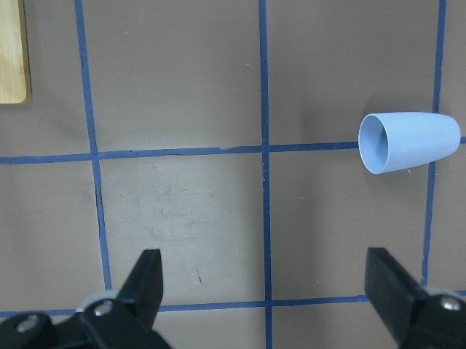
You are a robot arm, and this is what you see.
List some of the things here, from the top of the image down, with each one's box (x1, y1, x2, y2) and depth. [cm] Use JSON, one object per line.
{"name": "wooden board", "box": [0, 0, 31, 104], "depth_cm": 44.6}
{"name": "light blue cup", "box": [358, 112, 461, 174], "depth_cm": 40.4}

